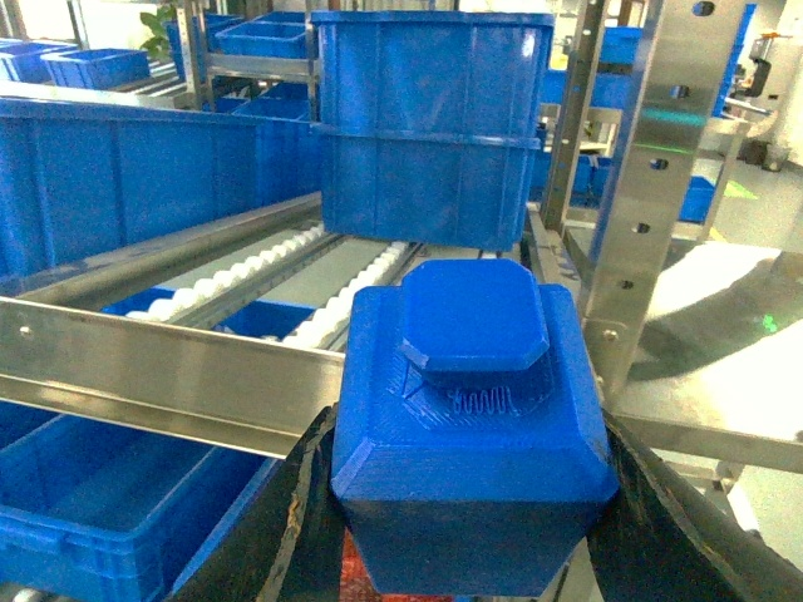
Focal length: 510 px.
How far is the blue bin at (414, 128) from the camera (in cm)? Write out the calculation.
Real size: about 32.0 cm
Endpoints: (322, 126), (535, 132)
Size in pixels = sqrt((535 - 322)^2 + (132 - 126)^2) = 213 px
Depth = focal length * real size / size in pixels = 510 * 32.0 / 213 = 76.6 cm
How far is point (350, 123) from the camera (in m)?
0.77
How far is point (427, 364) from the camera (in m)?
0.07
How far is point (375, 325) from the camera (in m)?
0.09
